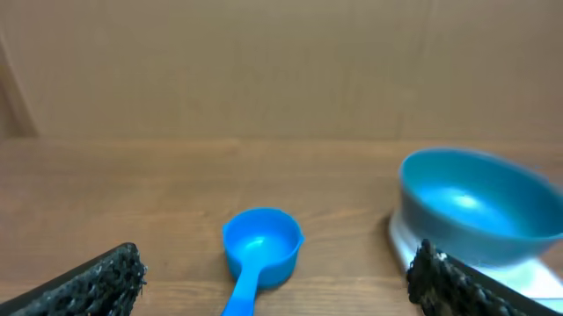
[request] How far left or right of the fingertips is the white scale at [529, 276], in mm?
[reply] That's 269 millimeters to the right.
[request] Does the end effector have to travel left to line up with the small blue scoop at [262, 236]?
[reply] Yes
[request] Does the hand have to go higher or lower in its camera image to point at the white scale?
[reply] Nudge it down.
[request] How far forward must the end effector still travel before its fingertips draw even with the white scale, in mm?
[reply] 150 millimeters ahead.
